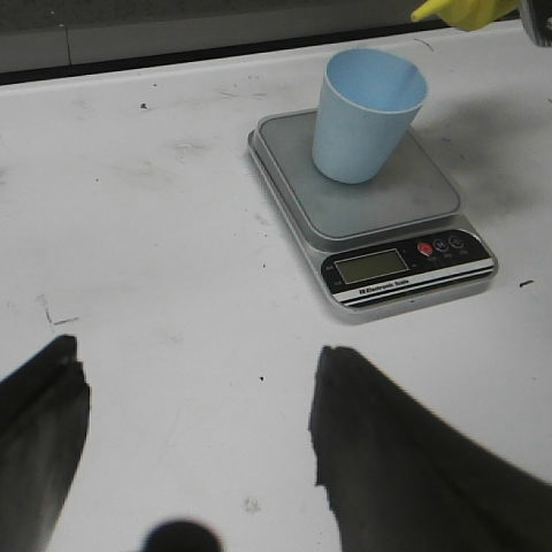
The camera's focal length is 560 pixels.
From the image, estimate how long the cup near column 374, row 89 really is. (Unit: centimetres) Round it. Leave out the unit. 10
